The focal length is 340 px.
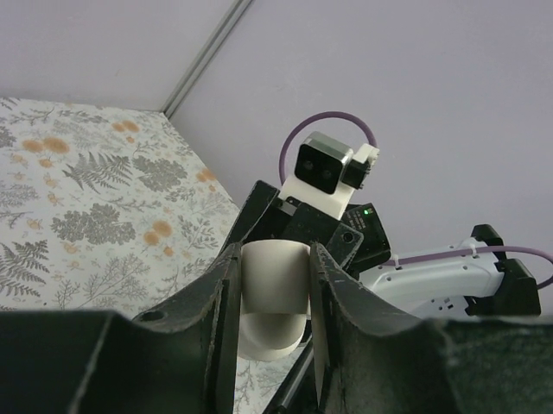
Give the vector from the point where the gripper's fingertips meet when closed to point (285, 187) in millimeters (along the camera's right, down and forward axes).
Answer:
(5, -38, 157)

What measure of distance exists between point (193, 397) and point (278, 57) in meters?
0.876

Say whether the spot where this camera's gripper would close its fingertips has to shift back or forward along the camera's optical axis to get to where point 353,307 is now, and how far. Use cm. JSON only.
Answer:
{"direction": "back", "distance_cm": 6.8}

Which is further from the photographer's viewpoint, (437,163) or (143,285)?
(437,163)

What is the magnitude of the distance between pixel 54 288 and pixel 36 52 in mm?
425

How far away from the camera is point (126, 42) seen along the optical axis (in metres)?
0.700

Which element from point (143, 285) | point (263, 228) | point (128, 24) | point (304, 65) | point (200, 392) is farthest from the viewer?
point (304, 65)

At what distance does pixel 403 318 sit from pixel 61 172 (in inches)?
25.69

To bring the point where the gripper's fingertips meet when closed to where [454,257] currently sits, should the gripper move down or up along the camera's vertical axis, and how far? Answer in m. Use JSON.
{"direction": "down", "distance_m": 0.042}

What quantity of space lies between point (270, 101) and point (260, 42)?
5.73 inches

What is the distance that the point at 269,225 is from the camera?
28.6 cm

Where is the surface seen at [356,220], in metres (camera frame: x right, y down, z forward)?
(0.077, 0.013, 0.350)

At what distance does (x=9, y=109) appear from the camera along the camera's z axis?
0.587 m

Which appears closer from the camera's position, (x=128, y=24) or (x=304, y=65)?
(x=128, y=24)

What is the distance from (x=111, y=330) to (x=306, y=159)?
263mm

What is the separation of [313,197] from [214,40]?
2.429 feet

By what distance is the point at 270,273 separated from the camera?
0.128 meters

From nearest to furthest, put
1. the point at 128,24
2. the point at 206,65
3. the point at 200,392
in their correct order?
the point at 200,392 → the point at 128,24 → the point at 206,65

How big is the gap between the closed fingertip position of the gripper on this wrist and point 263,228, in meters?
0.130

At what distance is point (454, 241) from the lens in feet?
2.492

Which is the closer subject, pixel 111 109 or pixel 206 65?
pixel 111 109

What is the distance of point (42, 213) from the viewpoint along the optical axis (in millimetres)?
503

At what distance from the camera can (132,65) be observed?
76.0 centimetres

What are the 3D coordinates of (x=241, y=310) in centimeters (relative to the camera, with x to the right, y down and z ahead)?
(-1.3, 3.3, 10.8)

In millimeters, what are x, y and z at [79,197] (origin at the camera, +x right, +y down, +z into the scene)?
(-342, -18, 566)

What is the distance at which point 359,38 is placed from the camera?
2.481 feet

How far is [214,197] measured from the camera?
846 millimetres
